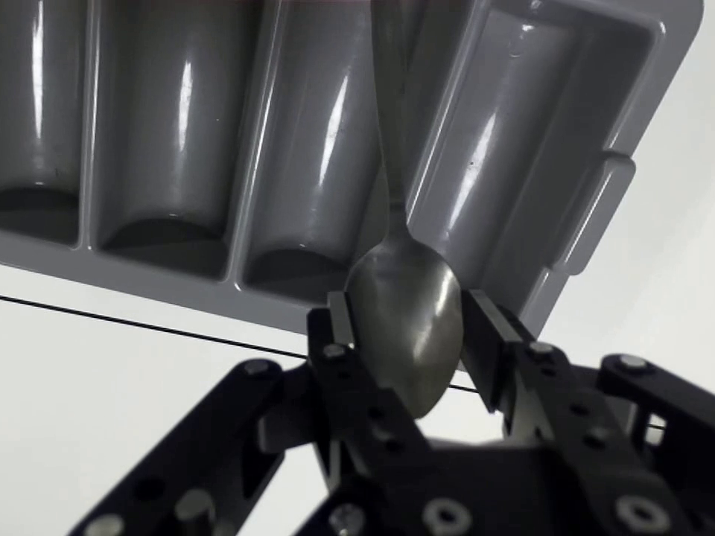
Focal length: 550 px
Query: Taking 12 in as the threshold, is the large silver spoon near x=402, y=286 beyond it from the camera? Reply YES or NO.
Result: NO
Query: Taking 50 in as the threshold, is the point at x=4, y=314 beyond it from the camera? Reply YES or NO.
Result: NO
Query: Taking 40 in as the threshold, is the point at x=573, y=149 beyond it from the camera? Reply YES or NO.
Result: NO
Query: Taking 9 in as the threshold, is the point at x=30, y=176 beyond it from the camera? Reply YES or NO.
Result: YES
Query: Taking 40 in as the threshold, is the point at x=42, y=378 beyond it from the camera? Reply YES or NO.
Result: NO
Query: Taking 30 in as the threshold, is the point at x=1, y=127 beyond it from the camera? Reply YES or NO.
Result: NO
